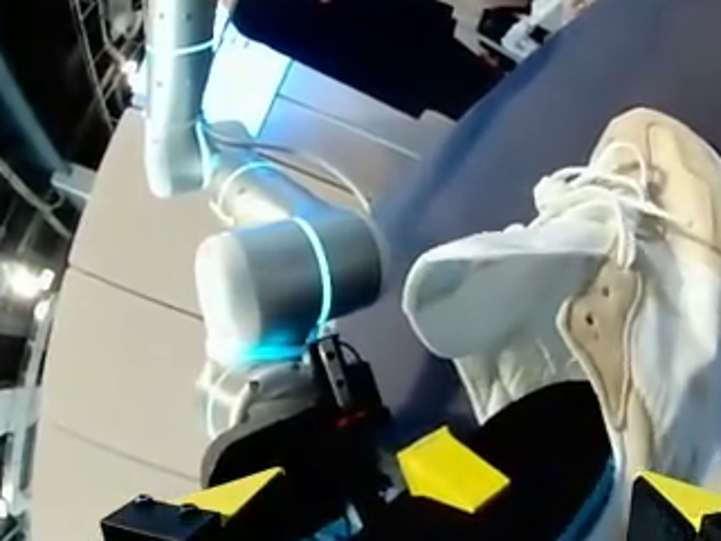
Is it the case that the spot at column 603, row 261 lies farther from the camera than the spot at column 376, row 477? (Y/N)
N.
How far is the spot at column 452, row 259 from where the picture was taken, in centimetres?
17.3 cm.
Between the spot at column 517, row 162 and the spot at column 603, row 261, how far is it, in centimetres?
35.1 cm.
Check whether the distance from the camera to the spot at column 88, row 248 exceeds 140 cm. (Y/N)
Y.
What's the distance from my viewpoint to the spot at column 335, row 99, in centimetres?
209.9 cm.
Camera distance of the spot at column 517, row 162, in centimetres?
49.4 cm.
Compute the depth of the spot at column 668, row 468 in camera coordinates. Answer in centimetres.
14.1 cm.
